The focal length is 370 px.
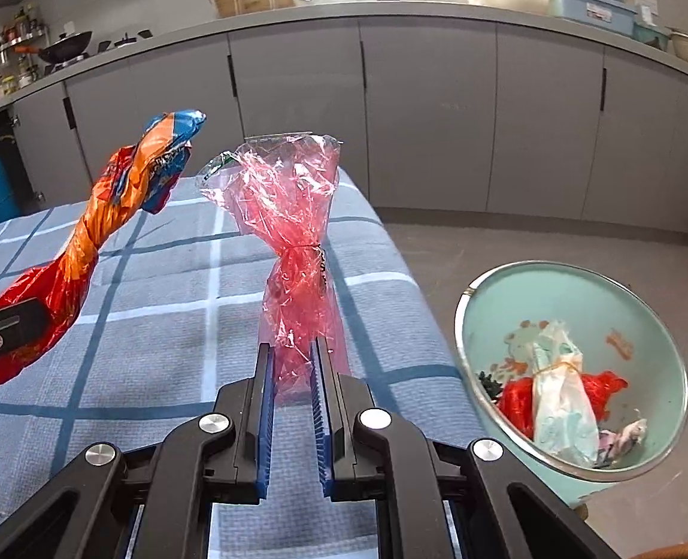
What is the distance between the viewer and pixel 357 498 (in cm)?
6.6

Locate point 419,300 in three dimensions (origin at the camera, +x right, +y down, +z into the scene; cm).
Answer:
(6.0, 1.7, 28.9)

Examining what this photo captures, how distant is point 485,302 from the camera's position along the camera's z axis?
1.002 ft

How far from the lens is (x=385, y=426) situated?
0.07 metres

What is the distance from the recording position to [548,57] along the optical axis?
2.848 feet

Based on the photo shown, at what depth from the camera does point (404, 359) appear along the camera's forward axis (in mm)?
232

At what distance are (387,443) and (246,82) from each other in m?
1.23

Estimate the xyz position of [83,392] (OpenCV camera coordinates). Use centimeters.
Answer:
(-18.1, 8.5, 20.7)

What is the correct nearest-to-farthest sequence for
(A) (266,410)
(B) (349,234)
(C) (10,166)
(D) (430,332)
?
(A) (266,410), (D) (430,332), (B) (349,234), (C) (10,166)

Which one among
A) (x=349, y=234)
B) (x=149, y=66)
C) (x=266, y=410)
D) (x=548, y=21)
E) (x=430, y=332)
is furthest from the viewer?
(x=149, y=66)

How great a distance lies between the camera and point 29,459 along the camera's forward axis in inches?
6.03

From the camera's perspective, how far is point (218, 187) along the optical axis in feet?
0.51

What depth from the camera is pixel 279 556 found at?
0.438 ft

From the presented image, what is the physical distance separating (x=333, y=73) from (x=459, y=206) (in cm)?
61.4

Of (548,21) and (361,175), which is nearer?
(548,21)

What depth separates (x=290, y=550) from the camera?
0.14 metres

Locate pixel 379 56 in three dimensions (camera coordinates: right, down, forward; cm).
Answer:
(13.0, -66.1, 96.6)

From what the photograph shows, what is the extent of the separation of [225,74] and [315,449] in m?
1.20

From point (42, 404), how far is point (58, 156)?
1.67 metres

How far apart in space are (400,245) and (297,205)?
1121mm

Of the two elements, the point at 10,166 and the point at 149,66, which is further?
the point at 10,166

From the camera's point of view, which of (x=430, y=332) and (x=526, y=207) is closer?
(x=430, y=332)

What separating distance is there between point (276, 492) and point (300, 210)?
137mm
